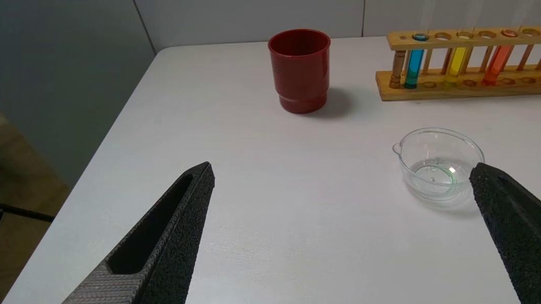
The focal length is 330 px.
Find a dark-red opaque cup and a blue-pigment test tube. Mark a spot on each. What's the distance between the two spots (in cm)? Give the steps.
Dark-red opaque cup: pixel (299, 47), depth ~ 47.1 cm
Blue-pigment test tube: pixel (420, 36), depth ~ 43.0 cm
Difference in the image plane ~ 16.0 cm
Depth difference = 47.1 - 43.0 = 4.1 cm
Distance = sqrt(difference in the image plane**2 + depth difference**2) = sqrt(16.0**2 + 4.1**2) = 16.5 cm
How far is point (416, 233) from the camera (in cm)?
33.3
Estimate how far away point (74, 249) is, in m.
0.334
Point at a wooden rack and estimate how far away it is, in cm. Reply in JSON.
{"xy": [521, 81], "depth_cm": 49.0}
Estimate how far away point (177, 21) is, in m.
0.612
